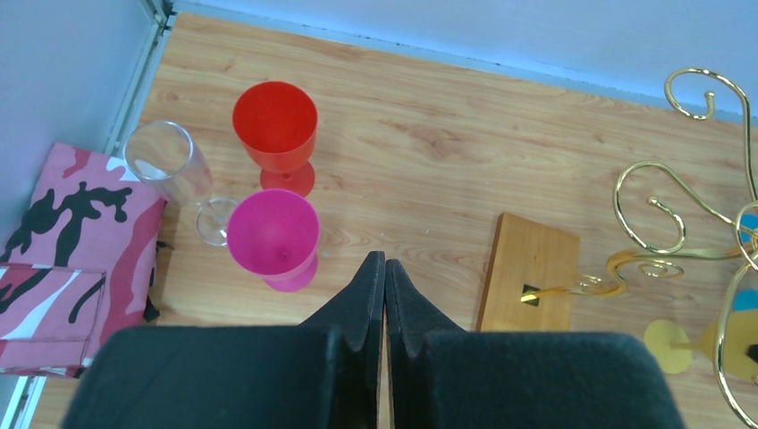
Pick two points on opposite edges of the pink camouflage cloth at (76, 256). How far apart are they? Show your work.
True size ≈ 24.5 cm
Edges: (53, 374), (97, 153)
Size in pixels = √((97 − 53)² + (374 − 153)²) = 225 px
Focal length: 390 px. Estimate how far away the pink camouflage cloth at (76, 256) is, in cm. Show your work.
Depth = focal length × true size ÷ size in pixels = 390 × 24.5 ÷ 225 = 42.5 cm
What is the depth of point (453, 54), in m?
0.65
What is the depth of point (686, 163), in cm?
65.0
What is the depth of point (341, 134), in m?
0.57
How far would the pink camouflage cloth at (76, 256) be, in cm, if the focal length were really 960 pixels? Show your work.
Depth = focal length × true size ÷ size in pixels = 960 × 24.5 ÷ 225 = 104.5 cm
